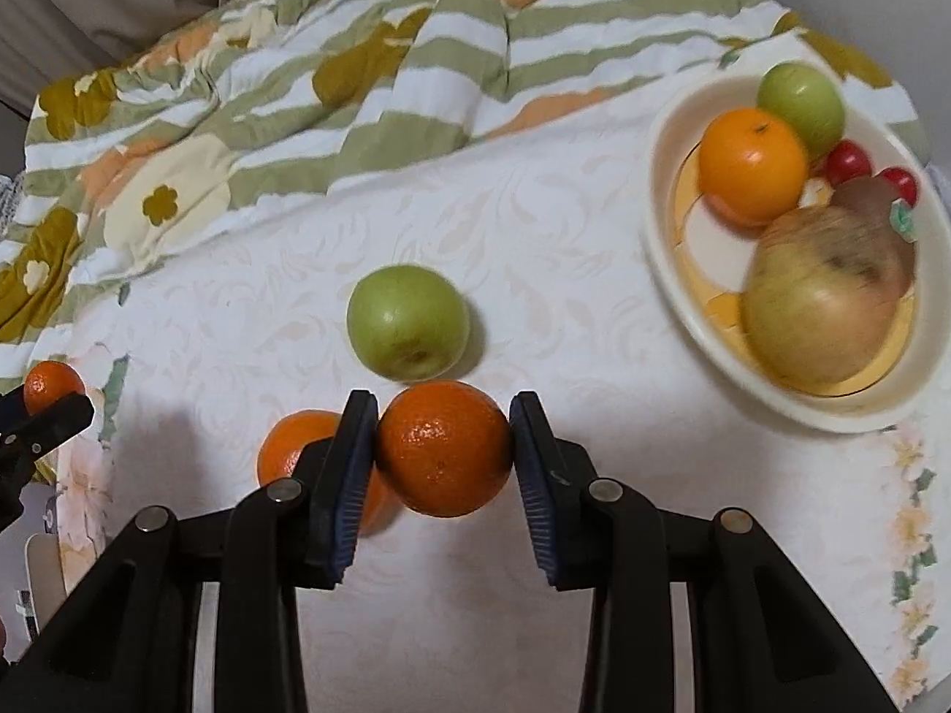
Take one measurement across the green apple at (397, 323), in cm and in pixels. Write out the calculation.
Actual span ≈ 5.1 cm
Opposite edges: (347, 323), (470, 323)
Apparent span = 470 - 347 = 123 px
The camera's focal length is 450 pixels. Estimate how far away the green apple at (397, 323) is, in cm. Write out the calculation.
Distance = focal length × actual span / apparent span = 450 × 5.1 / 123 = 18.7 cm
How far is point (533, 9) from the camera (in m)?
0.587
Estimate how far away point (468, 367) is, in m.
0.205
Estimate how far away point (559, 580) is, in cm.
6.3
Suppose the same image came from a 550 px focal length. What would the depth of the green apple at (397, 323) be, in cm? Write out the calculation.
Distance = focal length × actual span / apparent span = 550 × 5.1 / 123 = 22.8 cm
